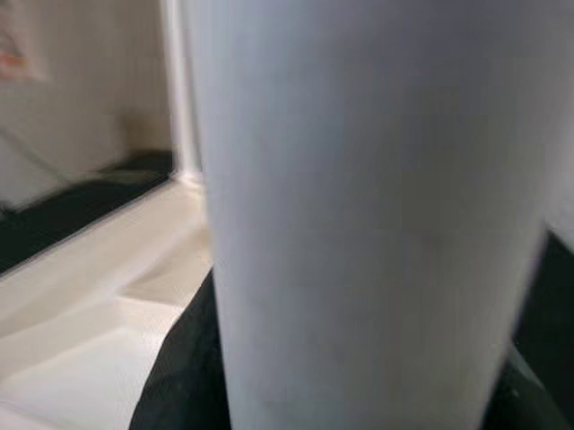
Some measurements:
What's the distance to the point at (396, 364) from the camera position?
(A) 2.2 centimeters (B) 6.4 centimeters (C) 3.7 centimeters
B
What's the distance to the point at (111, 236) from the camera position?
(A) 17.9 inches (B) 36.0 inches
A
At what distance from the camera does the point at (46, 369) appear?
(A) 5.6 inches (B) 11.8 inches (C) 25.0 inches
B
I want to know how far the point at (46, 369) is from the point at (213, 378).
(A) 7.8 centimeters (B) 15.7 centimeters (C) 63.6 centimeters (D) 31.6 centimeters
D
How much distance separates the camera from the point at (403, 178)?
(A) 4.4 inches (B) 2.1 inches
B
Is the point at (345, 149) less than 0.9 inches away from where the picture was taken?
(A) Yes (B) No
B
